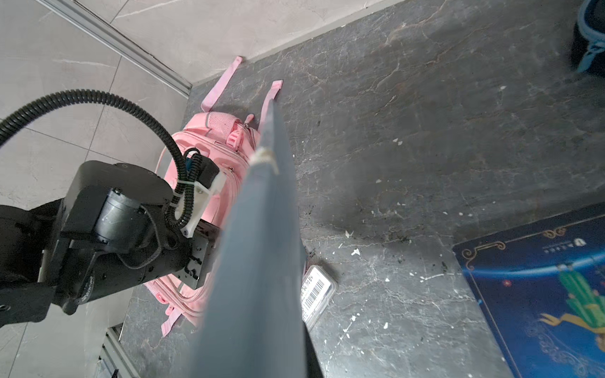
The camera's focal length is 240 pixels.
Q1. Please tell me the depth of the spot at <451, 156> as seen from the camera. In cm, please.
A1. About 27.7 centimetres from the camera.

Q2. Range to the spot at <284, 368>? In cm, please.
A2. 6.8 centimetres or so.

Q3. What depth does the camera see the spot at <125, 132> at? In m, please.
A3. It's about 0.659 metres away.

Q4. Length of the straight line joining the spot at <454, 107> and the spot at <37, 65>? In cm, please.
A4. Roughly 84.2 centimetres in a straight line.

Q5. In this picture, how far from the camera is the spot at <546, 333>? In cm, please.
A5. Roughly 19.7 centimetres.

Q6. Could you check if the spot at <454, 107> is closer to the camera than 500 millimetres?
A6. Yes.

